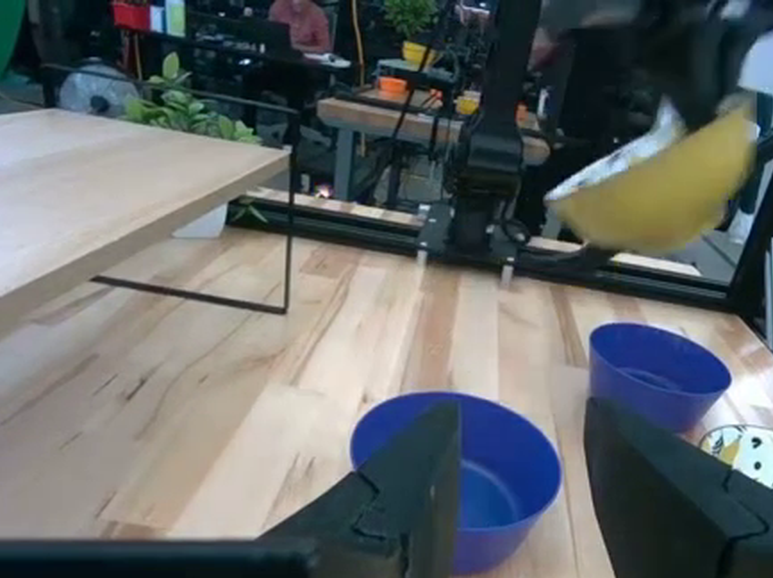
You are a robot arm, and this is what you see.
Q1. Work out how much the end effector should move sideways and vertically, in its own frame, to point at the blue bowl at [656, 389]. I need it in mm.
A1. Right: 132 mm, down: 147 mm.

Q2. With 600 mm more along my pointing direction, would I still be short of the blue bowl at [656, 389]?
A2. Nope.

